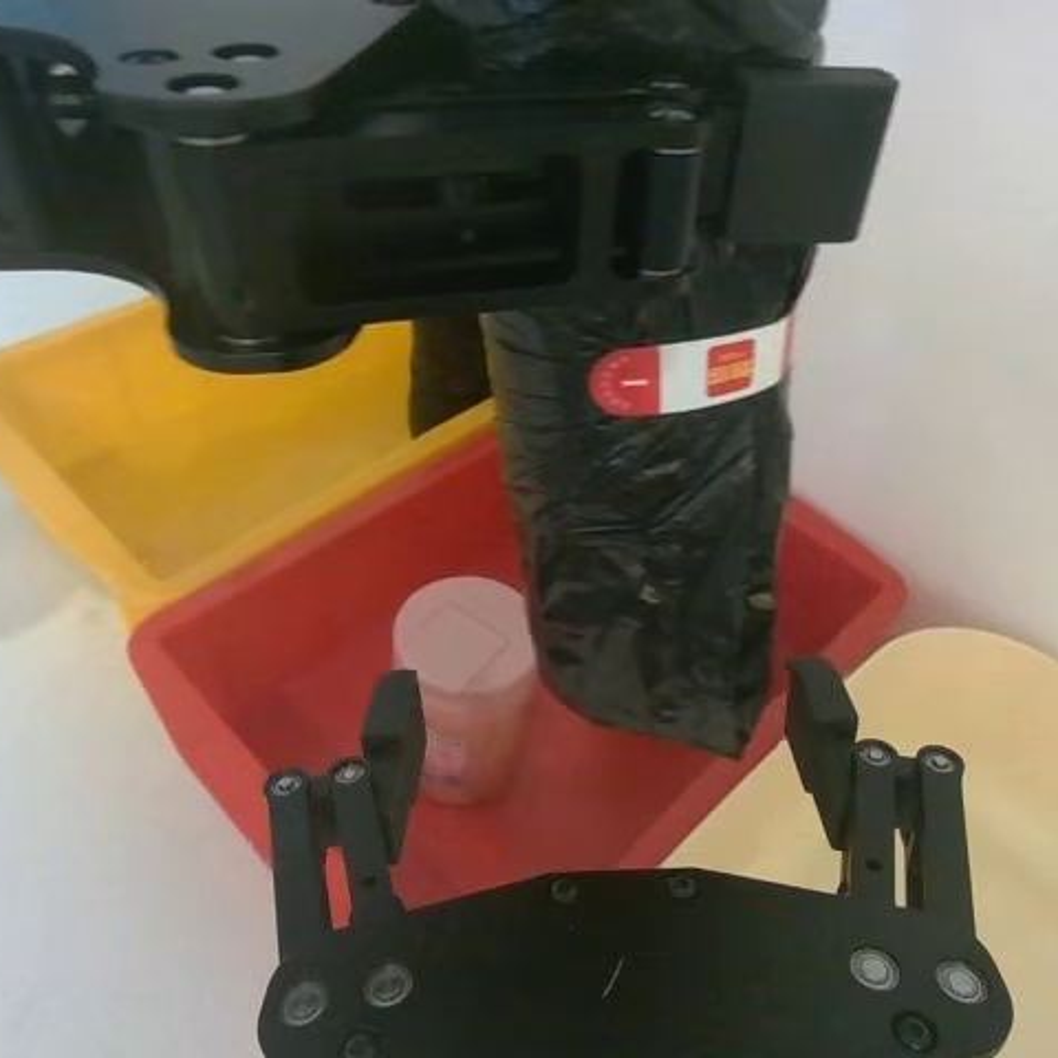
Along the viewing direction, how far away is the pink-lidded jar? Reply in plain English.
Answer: The camera sees the pink-lidded jar at a depth of 0.289 metres.
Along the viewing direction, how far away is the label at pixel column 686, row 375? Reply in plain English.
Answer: The camera sees the label at pixel column 686, row 375 at a depth of 0.132 metres.
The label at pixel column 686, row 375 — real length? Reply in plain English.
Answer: Judging from the image, the label at pixel column 686, row 375 is about 0.032 metres long.
